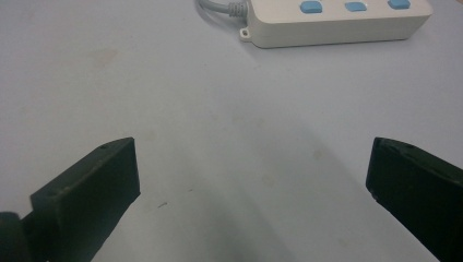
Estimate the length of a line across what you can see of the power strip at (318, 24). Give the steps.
Physical span ≈ 16.1 cm
Edges: (248, 24), (422, 24)
Span in pixels = 422 - 248 = 174 px
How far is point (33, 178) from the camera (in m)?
0.152
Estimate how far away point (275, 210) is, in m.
0.153
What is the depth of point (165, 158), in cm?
16.3
